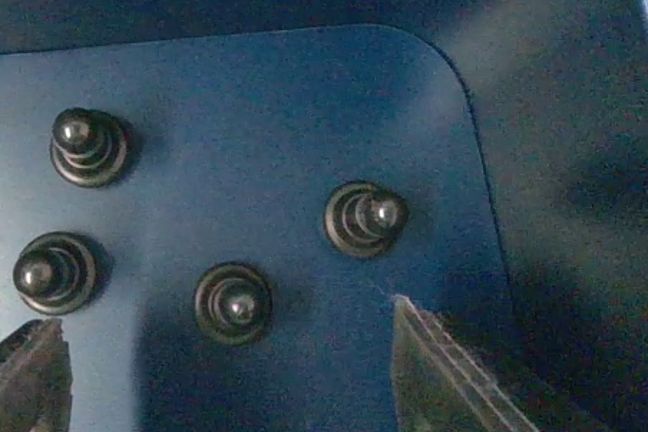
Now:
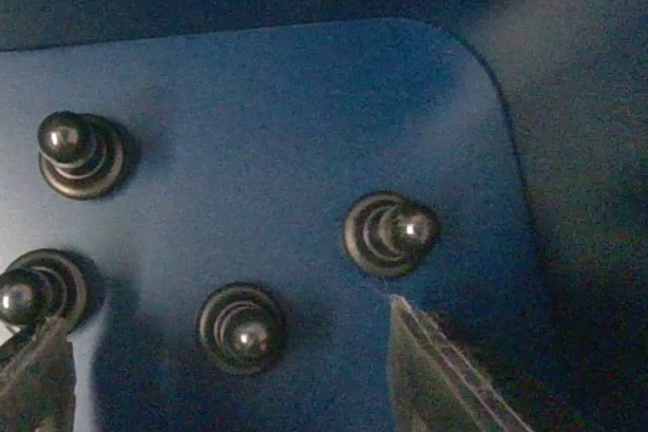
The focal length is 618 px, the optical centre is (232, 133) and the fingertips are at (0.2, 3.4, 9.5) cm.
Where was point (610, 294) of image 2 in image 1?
[557, 273]
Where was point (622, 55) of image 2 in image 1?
[564, 62]
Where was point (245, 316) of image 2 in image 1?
[236, 290]
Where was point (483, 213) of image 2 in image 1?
[447, 199]
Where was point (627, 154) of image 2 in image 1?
[568, 149]
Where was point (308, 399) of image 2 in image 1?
[293, 365]
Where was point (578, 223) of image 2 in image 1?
[530, 210]
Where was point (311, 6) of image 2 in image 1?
[299, 14]
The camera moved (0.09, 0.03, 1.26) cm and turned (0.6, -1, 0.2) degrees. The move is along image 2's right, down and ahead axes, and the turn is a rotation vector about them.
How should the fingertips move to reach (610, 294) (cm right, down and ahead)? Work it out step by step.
Same point in image 1: (557, 273)
Lens distortion: small
With the camera's turn undone = (557, 273) rotated by (-0.6, 1, -0.2) degrees = (572, 280)
Parallax in x = 572 - 610 = -38 px
Pixels from centre = 572 - 232 = 340 px
Depth = (focal length · move right - pixels from centre · move ahead) / parallax = (618 · 0.09 - 340 · 1.26) / (-38) = (55.62 - 428.4) / (-38) = -372.78 / (-38) = 9.8 cm
Right of the camera = (x - centre x) · depth / focal length = (610 - 232) · 9.8 / 618 = 6.0 cm
Down from the camera = (y - centre y) · depth / focal length = (294 - 133) · 9.8 / 618 = 2.6 cm
Offset = (right, down, depth) - fingertips = (6.0, 2.6, 9.8) - (0.2, 3.4, 9.5) = (5.8, -0.8, 0.3) cm
Between the fingers? no
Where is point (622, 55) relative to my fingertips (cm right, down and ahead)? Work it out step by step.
Same point in image 1: (564, 62)
Lens distortion: small
With the camera's turn undone = (564, 62) rotated by (-0.6, 1, -0.2) degrees = (577, 67)
Parallax in x = 577 - 622 = -45 px
Pixels from centre = 577 - 232 = 345 px
Depth = (focal length · move right - pixels from centre · move ahead) / parallax = (618 · 0.09 - 345 · 1.26) / (-45) = (55.62 - 434.7) / (-45) = -379.08 / (-45) = 8.4 cm
Right of the camera = (x - centre x) · depth / focal length = (622 - 232) · 8.4 / 618 = 5.3 cm
Down from the camera = (y - centre y) · depth / focal length = (55 - 133) · 8.4 / 618 = -1.1 cm
Offset = (right, down, depth) - fingertips = (5.3, -1.1, 8.4) - (0.2, 3.4, 9.5) = (5.1, -4.5, -1.1) cm
Between the fingers? no
